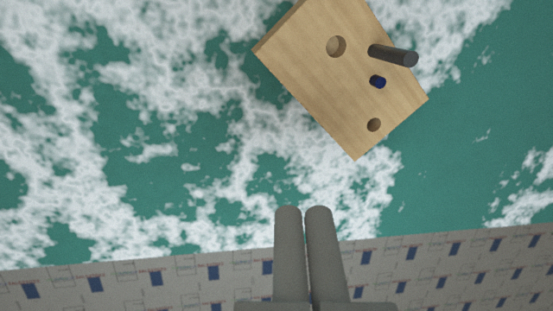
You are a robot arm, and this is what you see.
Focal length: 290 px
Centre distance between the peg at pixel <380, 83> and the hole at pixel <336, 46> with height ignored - 3.2 cm
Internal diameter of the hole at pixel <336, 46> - 1.2 cm
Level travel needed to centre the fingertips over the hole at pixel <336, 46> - 7.3 cm
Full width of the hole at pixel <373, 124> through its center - 1.0 cm
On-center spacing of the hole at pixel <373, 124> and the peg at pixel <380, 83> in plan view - 2.9 cm
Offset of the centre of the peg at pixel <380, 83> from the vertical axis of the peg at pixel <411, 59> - 1.7 cm
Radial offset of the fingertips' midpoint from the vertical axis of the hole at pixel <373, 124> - 6.4 cm
